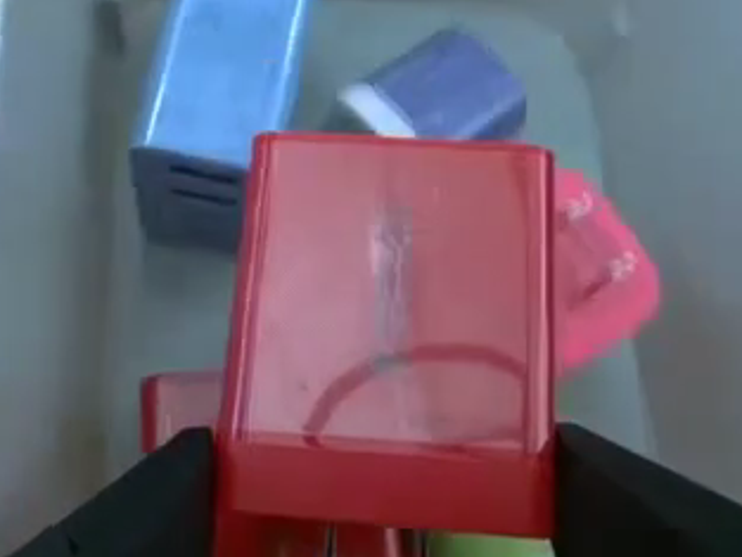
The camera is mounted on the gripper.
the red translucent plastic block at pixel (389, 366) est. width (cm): 4
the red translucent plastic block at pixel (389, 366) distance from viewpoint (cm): 10
